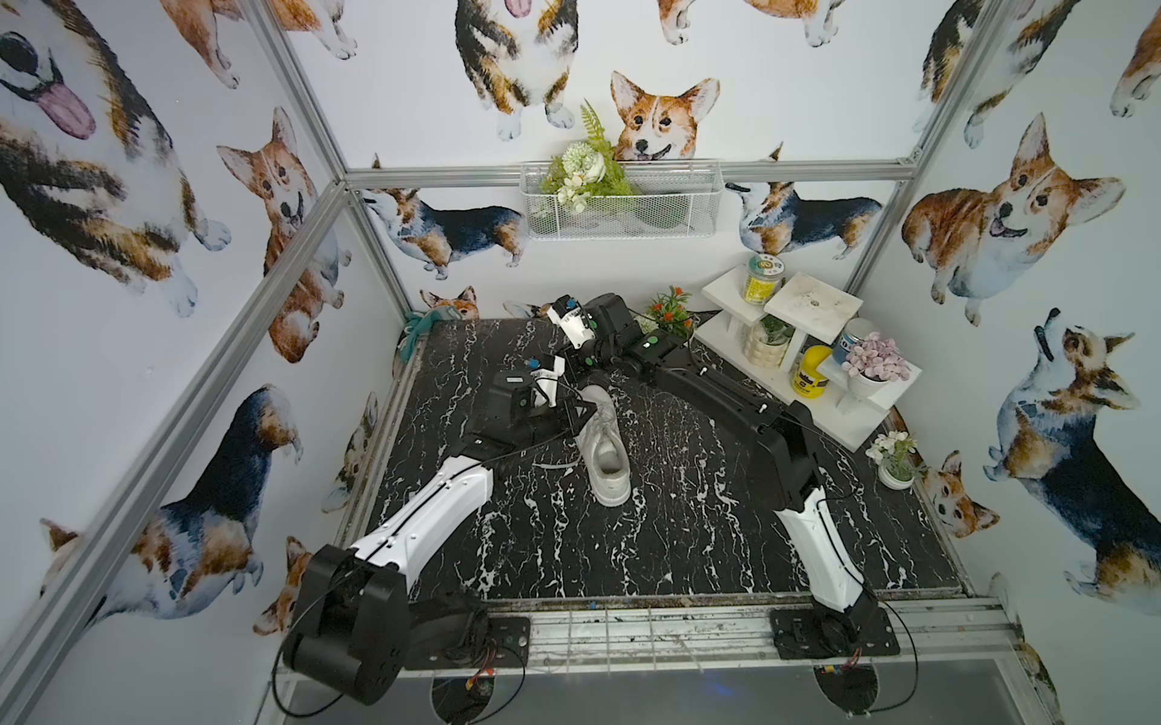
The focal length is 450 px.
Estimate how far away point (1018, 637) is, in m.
0.754
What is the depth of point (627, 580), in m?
0.818
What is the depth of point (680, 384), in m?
0.640
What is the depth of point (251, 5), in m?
0.702
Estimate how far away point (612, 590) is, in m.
0.807
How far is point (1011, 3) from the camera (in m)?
0.726
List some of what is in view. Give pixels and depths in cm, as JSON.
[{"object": "white sneaker", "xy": [603, 439], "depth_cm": 89.9}, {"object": "white green artificial flowers", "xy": [587, 168], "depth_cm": 79.2}, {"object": "pink flowers white pot", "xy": [877, 360], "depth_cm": 80.4}, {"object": "blue white can", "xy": [855, 331], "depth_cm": 87.2}, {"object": "cream bumpy pot plant", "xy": [765, 347], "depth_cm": 106.9}, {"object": "white wire basket", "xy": [690, 202], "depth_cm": 87.0}]
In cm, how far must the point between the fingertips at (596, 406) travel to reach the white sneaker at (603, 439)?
10.8
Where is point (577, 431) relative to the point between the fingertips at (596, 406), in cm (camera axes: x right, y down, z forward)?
-2.7, 2.9, -9.9
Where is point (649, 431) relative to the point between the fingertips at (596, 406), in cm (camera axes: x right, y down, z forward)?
11.4, 7.7, 19.7
